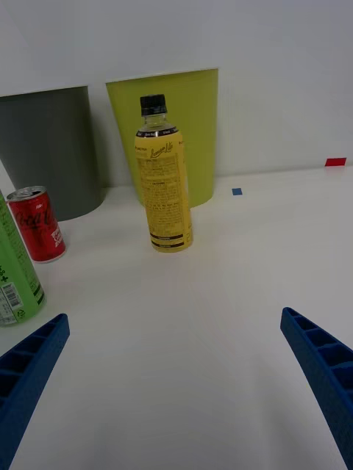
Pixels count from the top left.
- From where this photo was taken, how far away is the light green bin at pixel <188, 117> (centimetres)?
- 45.8 cm
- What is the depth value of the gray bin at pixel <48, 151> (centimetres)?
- 48.7 cm
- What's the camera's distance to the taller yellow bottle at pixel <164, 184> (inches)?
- 14.3 in
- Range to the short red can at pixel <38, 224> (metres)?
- 0.400 m
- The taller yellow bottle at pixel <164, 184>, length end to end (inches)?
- 7.7 in
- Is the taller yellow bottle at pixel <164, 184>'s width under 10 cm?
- yes
